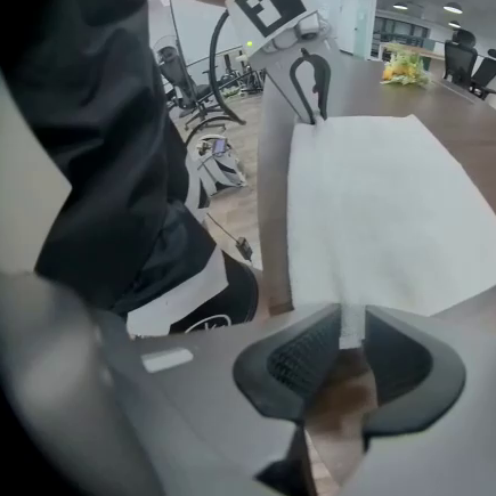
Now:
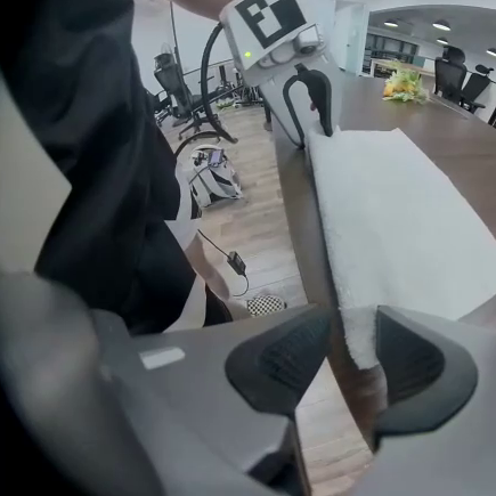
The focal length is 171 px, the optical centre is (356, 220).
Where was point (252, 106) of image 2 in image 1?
[257, 94]
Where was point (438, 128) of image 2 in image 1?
[438, 112]
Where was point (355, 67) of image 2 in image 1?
[363, 51]
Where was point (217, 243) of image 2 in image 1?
[226, 228]
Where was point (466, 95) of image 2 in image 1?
[478, 80]
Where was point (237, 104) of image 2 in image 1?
[243, 92]
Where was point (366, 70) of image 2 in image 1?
[375, 54]
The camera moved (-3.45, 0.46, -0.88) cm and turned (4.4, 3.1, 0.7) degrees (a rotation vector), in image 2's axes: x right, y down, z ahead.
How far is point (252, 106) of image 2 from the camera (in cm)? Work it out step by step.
In image 1: (257, 94)
Lens distortion: too large to triangulate
Estimated depth ≈ 224.8 cm
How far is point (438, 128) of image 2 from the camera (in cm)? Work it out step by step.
In image 1: (438, 112)
Lens distortion: too large to triangulate
Estimated depth ≈ 36.5 cm
